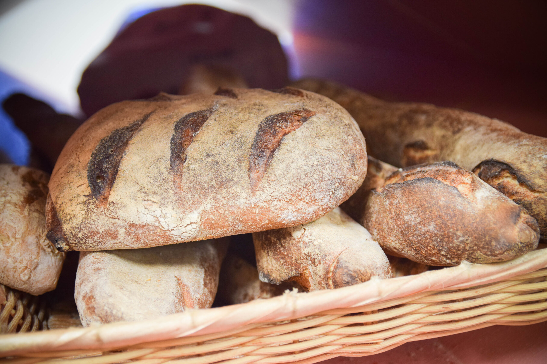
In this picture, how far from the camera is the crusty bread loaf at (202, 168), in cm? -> Looks like 31.2 cm.
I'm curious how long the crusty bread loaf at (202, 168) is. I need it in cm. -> 26.0 cm, roughly.
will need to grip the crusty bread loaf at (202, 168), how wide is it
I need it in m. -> About 0.116 m, judging by the image.
